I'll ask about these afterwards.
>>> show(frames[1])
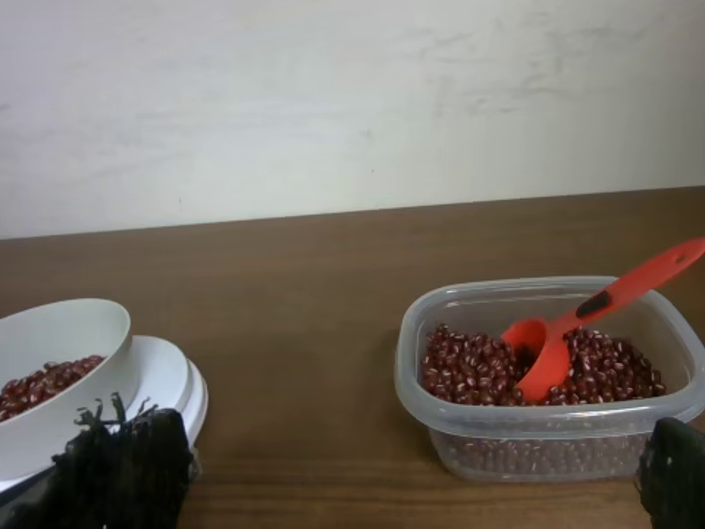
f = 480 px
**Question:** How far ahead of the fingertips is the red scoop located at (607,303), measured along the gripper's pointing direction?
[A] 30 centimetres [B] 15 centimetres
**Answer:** B

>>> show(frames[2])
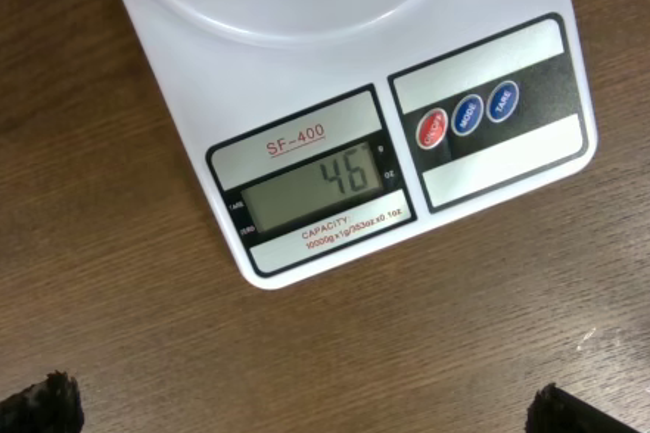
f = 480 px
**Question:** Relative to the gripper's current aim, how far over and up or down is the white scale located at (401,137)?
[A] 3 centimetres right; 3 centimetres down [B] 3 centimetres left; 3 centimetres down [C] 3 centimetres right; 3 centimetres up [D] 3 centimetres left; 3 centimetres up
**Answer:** C

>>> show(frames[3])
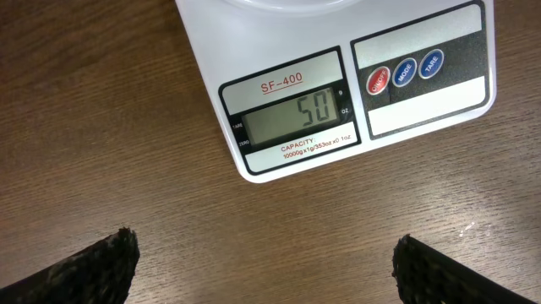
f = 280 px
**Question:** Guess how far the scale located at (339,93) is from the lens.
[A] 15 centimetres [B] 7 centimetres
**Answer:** A

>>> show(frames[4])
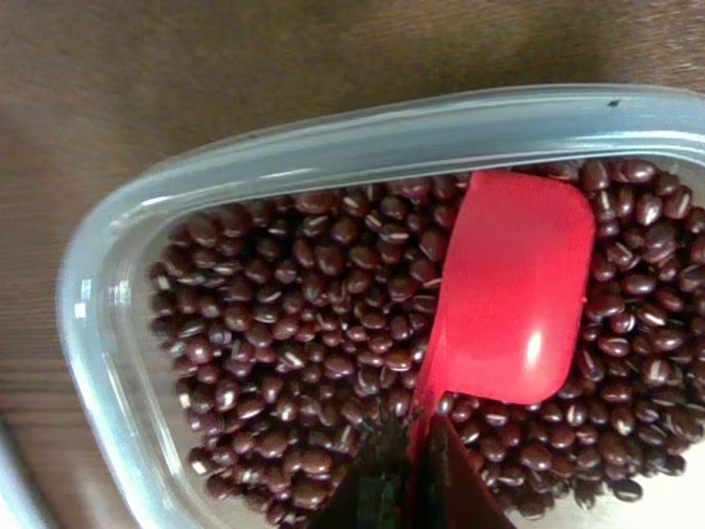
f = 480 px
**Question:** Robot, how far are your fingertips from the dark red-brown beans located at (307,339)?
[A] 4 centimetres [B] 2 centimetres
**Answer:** A

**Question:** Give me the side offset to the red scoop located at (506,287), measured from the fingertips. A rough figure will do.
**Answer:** 2 centimetres right

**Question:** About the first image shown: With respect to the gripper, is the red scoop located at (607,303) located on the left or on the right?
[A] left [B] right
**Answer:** B

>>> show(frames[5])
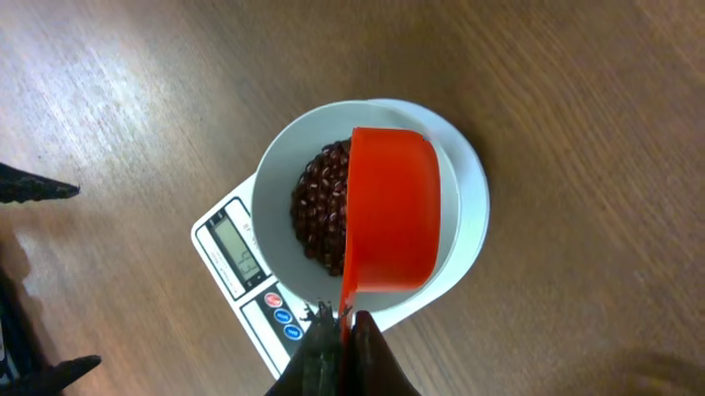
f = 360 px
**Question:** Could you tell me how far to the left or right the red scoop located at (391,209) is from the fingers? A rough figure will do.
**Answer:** 1 centimetre right

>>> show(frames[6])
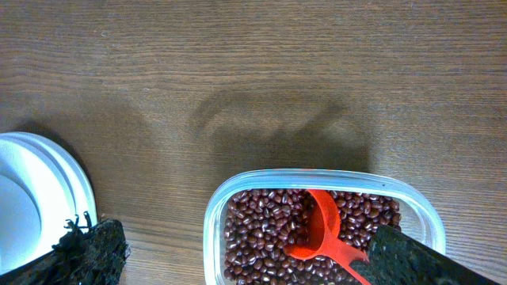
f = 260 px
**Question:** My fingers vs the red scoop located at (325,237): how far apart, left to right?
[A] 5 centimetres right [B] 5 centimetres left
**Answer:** A

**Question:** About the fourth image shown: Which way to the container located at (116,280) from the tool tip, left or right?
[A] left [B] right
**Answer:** A

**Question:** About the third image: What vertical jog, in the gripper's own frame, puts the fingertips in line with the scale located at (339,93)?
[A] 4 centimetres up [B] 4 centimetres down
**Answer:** A

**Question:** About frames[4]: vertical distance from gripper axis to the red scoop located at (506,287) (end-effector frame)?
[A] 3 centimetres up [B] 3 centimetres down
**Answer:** A

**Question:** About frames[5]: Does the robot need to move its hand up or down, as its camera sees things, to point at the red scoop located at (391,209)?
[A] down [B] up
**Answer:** B

